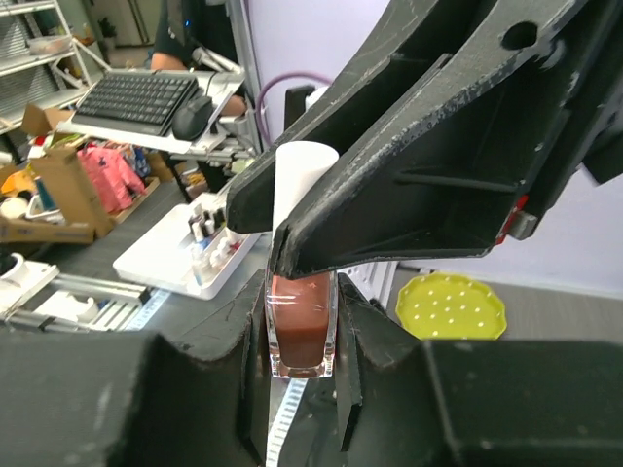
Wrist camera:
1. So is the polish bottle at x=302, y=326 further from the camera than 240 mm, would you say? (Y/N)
N
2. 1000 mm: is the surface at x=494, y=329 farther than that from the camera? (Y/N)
N
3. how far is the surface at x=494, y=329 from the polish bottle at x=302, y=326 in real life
671 mm
